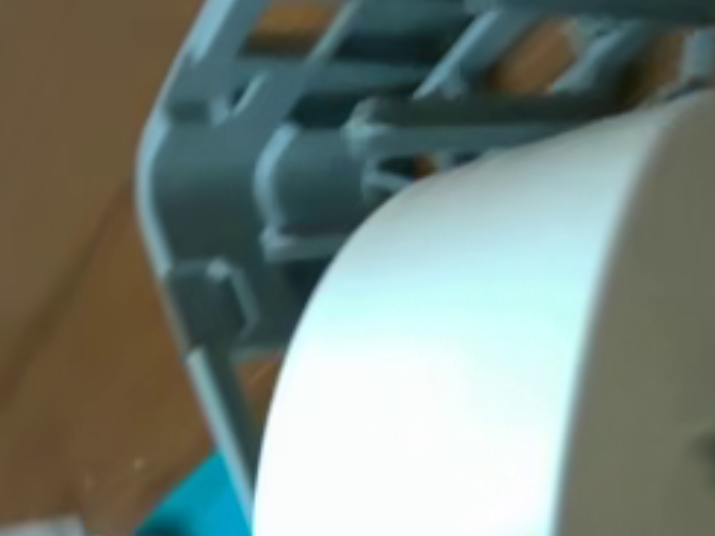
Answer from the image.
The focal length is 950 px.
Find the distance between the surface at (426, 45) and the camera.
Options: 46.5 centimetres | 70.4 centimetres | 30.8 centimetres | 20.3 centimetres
30.8 centimetres
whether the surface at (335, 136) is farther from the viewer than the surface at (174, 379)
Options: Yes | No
No
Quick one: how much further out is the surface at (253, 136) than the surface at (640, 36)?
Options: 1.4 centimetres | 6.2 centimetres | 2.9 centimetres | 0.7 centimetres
6.2 centimetres
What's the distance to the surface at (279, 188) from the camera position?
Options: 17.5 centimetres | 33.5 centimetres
33.5 centimetres
